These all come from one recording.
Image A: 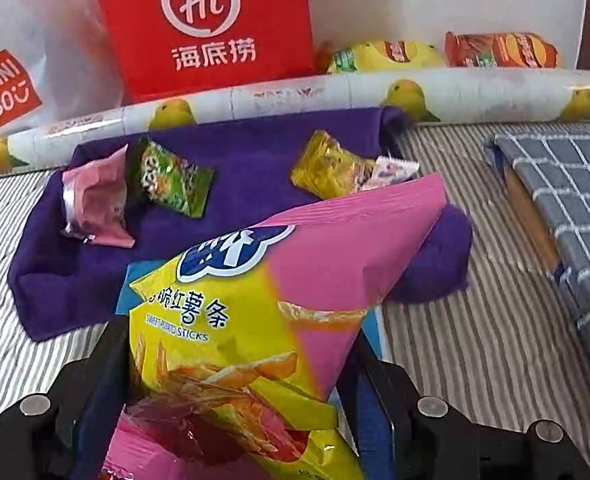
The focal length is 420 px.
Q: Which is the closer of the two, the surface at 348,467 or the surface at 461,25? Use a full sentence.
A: Measured from the camera, the closer of the surface at 348,467 and the surface at 461,25 is the surface at 348,467.
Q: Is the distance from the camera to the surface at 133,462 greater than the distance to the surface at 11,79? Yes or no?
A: no
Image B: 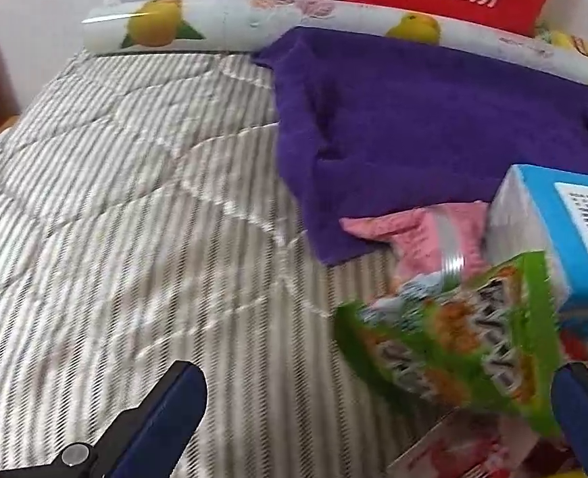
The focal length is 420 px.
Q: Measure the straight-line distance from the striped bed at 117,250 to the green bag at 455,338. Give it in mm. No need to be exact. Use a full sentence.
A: Between the striped bed at 117,250 and the green bag at 455,338, the distance is 185 millimetres.
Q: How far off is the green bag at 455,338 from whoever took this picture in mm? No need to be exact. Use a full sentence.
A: The distance between the lens and the green bag at 455,338 is 122 millimetres.
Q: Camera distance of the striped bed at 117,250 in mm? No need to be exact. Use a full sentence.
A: The distance from the camera to the striped bed at 117,250 is 223 millimetres.
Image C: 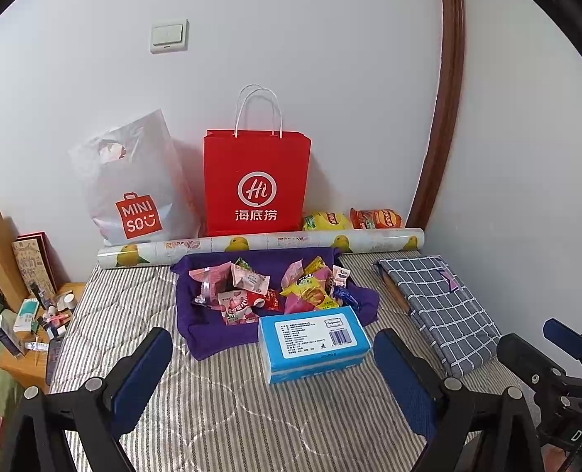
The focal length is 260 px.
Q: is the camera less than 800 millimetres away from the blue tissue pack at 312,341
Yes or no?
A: yes
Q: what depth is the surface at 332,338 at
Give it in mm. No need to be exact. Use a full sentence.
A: The camera's distance to the surface at 332,338 comes out to 350 millimetres.
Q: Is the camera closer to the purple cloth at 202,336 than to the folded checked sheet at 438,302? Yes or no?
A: yes
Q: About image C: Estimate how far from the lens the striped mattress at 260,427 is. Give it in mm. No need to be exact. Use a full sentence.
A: The striped mattress at 260,427 is at a depth of 268 millimetres.
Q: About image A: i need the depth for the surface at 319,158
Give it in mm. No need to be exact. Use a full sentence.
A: Seen from the camera, the surface at 319,158 lies at a depth of 343 millimetres.
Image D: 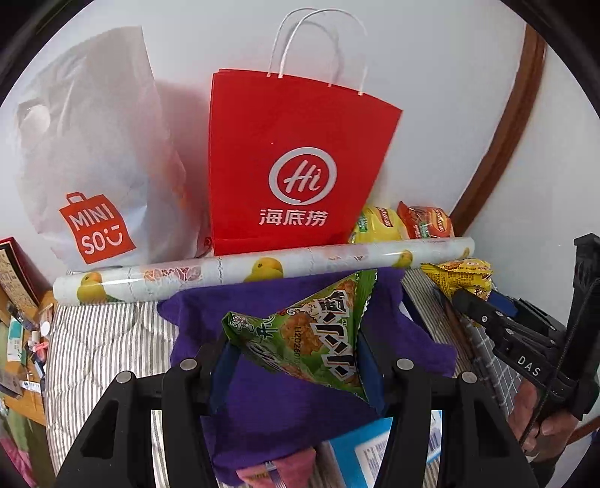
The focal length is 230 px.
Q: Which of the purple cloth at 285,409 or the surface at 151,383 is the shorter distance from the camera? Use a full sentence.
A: When the purple cloth at 285,409 and the surface at 151,383 are compared by distance to the camera, the closer is the surface at 151,383.
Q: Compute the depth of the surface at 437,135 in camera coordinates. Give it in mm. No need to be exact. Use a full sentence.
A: The depth of the surface at 437,135 is 385 millimetres.
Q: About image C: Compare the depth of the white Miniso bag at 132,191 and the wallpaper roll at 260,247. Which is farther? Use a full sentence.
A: Of the white Miniso bag at 132,191 and the wallpaper roll at 260,247, the more remote from the camera is the wallpaper roll.
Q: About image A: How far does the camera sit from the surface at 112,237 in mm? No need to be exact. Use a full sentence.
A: The camera sees the surface at 112,237 at a depth of 344 millimetres.
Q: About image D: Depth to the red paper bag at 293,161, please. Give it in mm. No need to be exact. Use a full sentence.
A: The red paper bag at 293,161 sits 249 millimetres from the camera.
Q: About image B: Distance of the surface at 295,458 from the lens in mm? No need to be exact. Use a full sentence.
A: The surface at 295,458 sits 158 millimetres from the camera.
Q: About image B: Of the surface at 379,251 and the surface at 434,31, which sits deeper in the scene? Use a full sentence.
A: When the surface at 379,251 and the surface at 434,31 are compared by camera distance, the farther is the surface at 434,31.
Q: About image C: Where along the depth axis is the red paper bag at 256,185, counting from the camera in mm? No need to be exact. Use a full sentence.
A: The red paper bag at 256,185 is at a depth of 548 millimetres.
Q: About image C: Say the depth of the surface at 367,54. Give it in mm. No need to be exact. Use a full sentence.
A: Relative to the camera, the surface at 367,54 sits at a depth of 537 millimetres.
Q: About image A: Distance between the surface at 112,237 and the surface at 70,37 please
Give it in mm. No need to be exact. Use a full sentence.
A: The Euclidean distance from the surface at 112,237 to the surface at 70,37 measures 259 millimetres.
